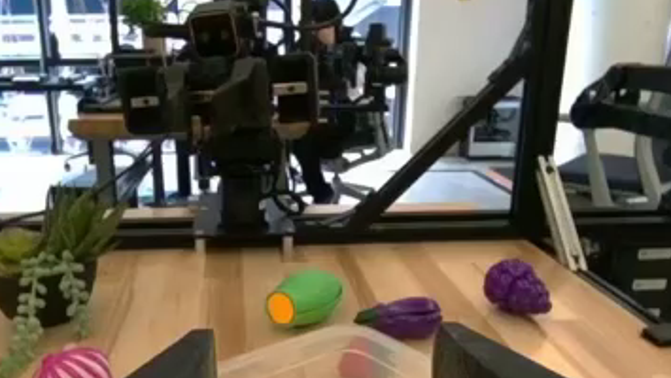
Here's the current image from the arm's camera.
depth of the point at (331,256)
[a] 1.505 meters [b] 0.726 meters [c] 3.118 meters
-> b
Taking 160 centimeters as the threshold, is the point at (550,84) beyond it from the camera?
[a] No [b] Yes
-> a
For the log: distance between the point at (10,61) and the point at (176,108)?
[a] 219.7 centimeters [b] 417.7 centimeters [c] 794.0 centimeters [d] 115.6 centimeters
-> b
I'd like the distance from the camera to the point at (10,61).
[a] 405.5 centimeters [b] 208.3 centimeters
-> a
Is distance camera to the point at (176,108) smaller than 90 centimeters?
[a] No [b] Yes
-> b
